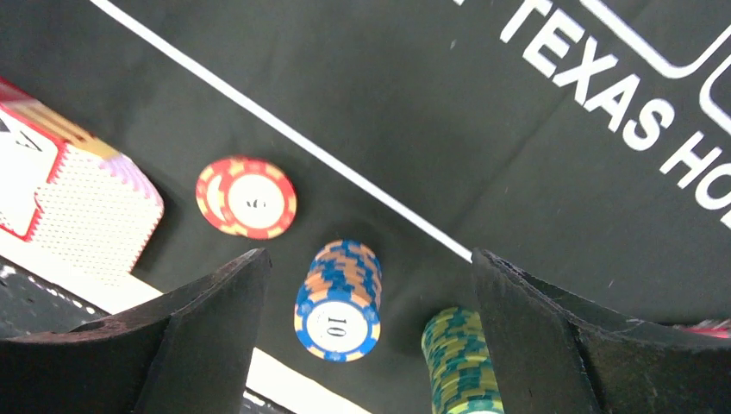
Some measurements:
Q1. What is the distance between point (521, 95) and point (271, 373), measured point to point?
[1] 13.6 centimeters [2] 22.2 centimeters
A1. 2

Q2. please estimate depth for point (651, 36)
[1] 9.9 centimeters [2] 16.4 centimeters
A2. 2

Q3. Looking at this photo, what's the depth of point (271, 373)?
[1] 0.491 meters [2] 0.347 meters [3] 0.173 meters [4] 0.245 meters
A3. 4

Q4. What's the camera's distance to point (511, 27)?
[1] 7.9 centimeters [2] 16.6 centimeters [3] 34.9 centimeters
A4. 2

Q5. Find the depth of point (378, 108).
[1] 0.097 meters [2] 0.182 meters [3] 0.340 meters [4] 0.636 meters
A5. 2

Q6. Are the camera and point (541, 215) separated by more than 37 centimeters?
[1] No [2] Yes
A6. 1

